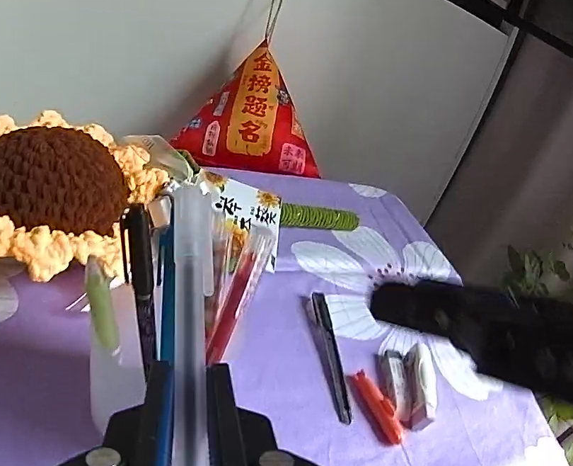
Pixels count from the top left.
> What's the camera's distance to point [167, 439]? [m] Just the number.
0.084
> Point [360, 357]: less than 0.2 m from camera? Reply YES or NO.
NO
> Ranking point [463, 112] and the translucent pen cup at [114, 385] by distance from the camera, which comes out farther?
point [463, 112]
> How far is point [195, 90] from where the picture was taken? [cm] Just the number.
65.1
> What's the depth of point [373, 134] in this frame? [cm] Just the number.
83.5
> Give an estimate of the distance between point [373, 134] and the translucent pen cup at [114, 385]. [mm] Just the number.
753
